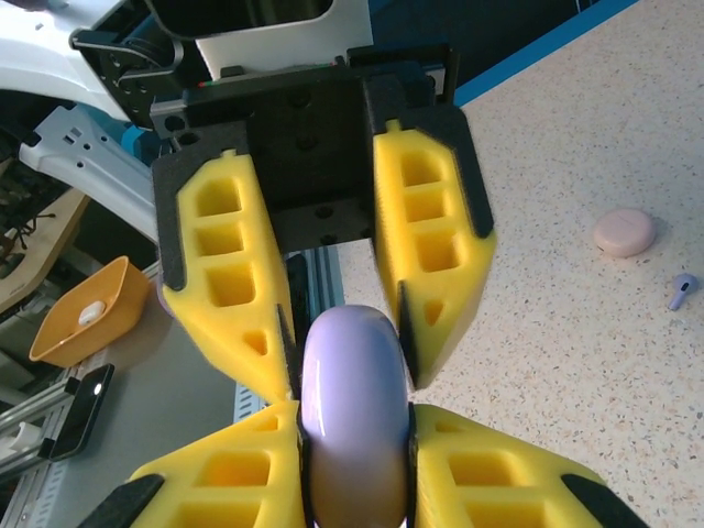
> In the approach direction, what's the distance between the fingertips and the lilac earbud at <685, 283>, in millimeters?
230 millimeters
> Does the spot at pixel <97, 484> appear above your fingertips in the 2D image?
no
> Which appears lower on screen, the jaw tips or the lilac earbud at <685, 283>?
the jaw tips
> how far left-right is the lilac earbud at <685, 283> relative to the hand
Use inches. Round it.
10 inches right
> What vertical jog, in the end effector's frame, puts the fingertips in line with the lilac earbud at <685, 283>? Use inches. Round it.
3 inches down
